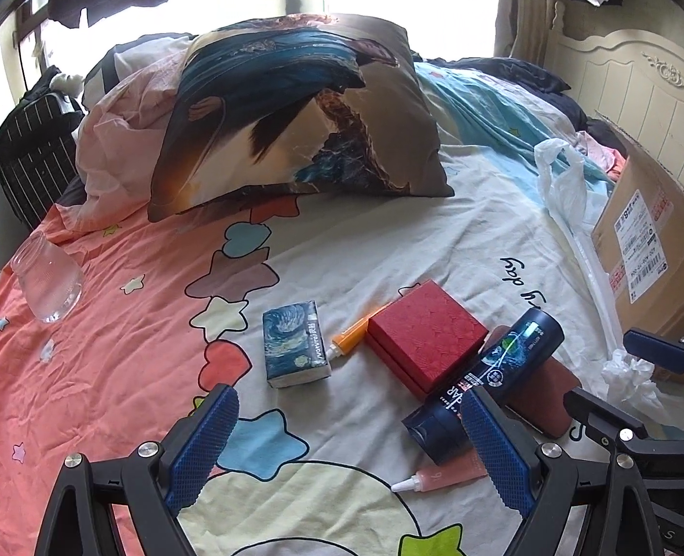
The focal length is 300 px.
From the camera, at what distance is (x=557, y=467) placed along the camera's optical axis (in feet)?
0.177

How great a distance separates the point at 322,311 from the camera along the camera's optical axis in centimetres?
26.1

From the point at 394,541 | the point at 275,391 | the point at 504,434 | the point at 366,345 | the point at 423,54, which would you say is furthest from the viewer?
the point at 423,54

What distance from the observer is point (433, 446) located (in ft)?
0.521

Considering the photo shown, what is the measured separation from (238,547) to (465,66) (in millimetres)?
1124

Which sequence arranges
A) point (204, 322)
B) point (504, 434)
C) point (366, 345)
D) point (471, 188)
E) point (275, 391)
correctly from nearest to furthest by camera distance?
1. point (504, 434)
2. point (275, 391)
3. point (366, 345)
4. point (204, 322)
5. point (471, 188)

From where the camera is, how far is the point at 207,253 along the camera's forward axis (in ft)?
1.032

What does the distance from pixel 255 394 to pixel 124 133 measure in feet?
1.463

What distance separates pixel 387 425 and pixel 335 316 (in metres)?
0.104

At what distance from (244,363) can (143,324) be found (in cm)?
12.4

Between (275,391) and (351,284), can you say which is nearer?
(275,391)

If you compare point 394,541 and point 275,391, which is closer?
point 394,541

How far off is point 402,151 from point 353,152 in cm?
6.1

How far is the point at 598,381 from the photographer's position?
19.8cm

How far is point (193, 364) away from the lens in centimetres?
22.5

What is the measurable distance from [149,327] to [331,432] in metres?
0.201

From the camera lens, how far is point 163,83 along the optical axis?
342 mm

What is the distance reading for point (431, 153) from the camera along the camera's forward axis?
34.8 centimetres

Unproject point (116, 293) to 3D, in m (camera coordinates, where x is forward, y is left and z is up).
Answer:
(0.278, 0.264, -0.011)

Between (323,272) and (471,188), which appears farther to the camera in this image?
(471,188)

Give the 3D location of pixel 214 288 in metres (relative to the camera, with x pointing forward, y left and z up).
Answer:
(0.281, 0.127, -0.009)

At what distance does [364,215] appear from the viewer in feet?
1.148

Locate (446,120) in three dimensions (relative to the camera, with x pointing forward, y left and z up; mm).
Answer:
(506, -200, 314)
